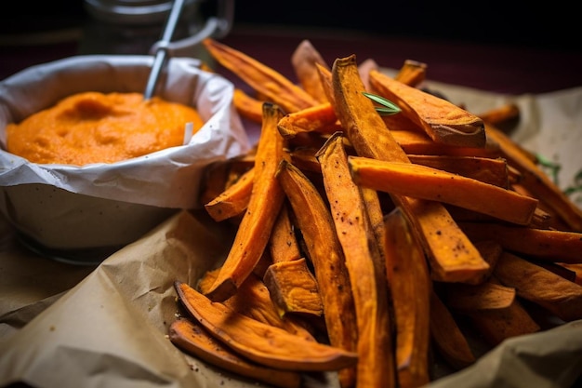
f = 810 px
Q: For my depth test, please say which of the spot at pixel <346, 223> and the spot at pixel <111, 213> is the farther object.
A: the spot at pixel <111, 213>
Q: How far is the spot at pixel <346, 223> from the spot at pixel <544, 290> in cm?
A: ~8.0 centimeters
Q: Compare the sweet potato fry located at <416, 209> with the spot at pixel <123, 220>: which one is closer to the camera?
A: the sweet potato fry located at <416, 209>
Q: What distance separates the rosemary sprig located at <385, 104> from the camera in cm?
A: ~33.1 centimeters
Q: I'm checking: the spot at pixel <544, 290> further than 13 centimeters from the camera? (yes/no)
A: yes
